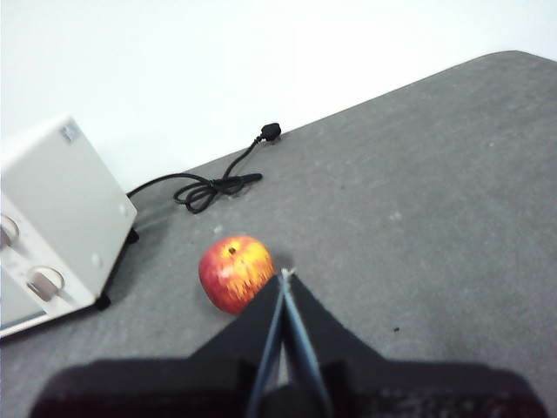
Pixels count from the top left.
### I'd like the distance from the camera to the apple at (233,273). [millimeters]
The camera is 367 millimeters from the apple at (233,273).

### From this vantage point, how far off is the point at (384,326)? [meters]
Looks like 0.326 meters.

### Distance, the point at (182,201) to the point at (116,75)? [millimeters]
That's roughly 272 millimeters.

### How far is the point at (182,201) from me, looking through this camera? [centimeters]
It's about 62.9 centimeters away.

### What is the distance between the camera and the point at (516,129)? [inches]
The point at (516,129) sits about 19.3 inches away.

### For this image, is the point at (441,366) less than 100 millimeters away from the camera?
Yep.

